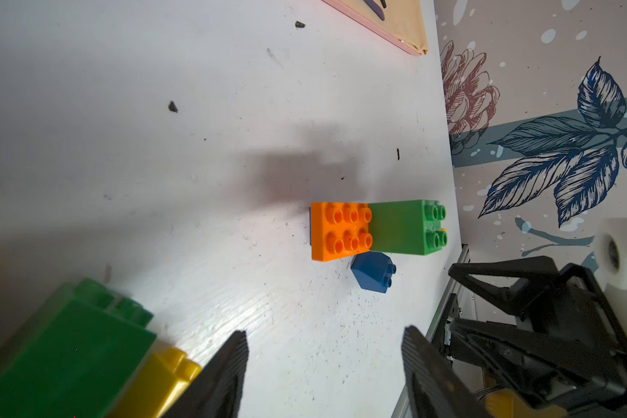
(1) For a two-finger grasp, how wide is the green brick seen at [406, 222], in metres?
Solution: about 0.03 m
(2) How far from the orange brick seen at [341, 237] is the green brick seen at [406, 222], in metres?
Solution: about 0.04 m
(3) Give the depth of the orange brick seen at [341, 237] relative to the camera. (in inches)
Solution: about 6 in
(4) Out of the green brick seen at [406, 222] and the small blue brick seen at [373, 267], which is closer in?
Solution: the green brick
